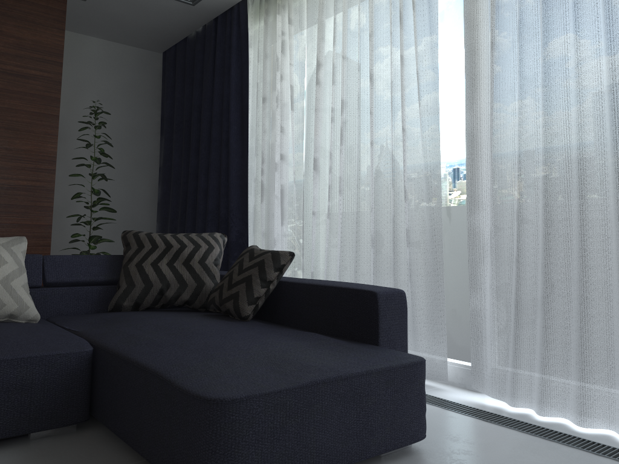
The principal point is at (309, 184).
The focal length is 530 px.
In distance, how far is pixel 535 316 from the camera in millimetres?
2203

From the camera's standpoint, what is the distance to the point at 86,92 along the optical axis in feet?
15.9

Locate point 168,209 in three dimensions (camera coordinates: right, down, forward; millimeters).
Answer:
(-1328, 235, 5025)

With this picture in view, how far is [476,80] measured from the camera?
8.11ft

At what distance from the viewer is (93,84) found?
16.1 feet

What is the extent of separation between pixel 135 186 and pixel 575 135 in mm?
4007

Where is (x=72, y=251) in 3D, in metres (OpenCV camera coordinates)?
(-2.07, 0.58, 4.66)

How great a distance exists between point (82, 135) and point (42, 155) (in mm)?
770

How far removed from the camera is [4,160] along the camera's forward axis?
11.4 ft

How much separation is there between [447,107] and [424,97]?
0.14m

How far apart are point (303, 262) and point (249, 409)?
2103 millimetres

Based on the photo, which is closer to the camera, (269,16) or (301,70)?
(301,70)

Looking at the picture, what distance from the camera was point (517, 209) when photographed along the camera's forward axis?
2251 mm

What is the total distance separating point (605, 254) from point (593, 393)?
0.51 m

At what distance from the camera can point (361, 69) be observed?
3.16 meters

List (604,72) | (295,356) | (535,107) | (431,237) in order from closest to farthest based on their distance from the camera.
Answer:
(295,356) < (604,72) < (535,107) < (431,237)

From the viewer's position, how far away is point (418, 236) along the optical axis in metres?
2.74

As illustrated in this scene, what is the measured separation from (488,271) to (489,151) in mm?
543

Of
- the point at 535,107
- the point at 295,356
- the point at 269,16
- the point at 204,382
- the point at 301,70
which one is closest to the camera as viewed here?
the point at 204,382

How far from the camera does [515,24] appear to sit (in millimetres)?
2387

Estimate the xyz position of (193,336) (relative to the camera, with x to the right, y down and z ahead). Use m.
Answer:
(-0.43, 0.56, 1.97)

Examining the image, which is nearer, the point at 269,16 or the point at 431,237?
the point at 431,237

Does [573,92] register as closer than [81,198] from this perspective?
Yes
